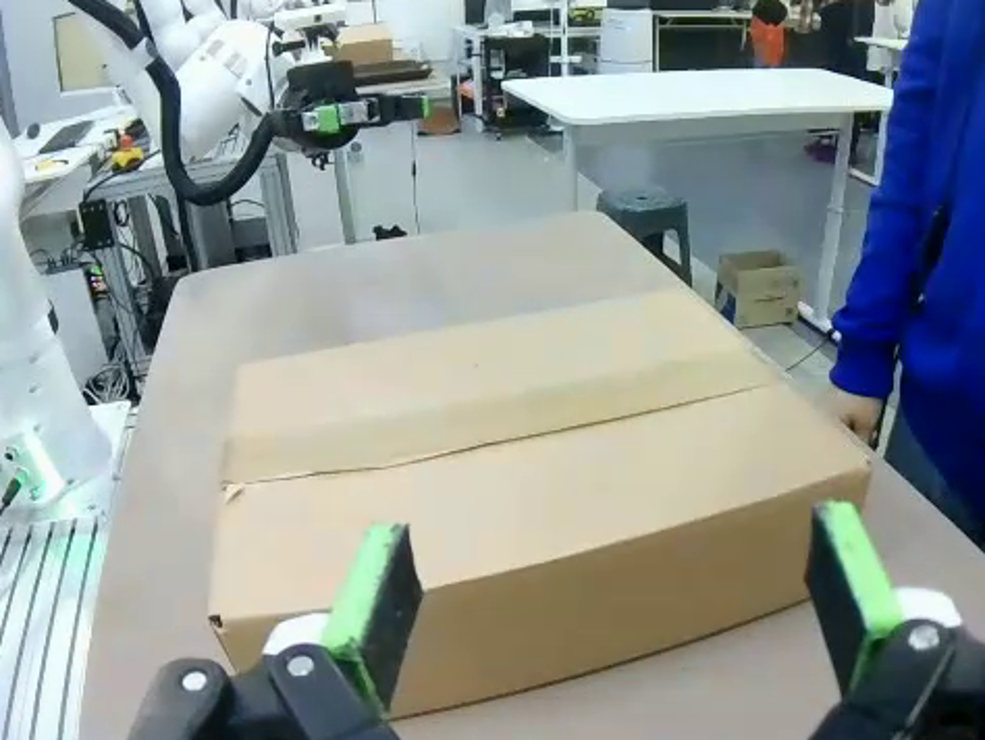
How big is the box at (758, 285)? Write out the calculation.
Real size: about 24.2 cm
Opposite edges: (758, 252), (758, 325)
Apparent size = 325 - 252 = 73 px
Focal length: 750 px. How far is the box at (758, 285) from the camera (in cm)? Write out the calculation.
Depth = focal length * real size / apparent size = 750 * 24.2 / 73 = 248.6 cm
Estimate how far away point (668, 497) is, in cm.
37.5
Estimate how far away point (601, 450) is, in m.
0.413
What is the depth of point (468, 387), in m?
0.475
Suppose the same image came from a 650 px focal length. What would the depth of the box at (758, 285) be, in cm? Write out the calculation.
Depth = focal length * real size / apparent size = 650 * 24.2 / 73 = 215.5 cm
